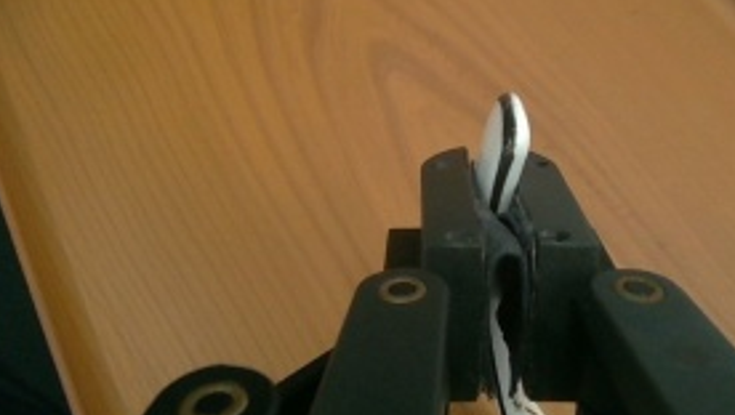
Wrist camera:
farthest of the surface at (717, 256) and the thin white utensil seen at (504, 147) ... surface at (717, 256)
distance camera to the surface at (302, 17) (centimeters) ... 22.4
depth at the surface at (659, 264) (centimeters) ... 17.5
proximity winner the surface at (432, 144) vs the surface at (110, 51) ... surface at (432, 144)
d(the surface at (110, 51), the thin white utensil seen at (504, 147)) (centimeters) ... 19.8
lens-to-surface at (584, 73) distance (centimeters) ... 19.7
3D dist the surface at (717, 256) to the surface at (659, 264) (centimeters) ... 1.9
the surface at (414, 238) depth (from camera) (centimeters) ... 9.3
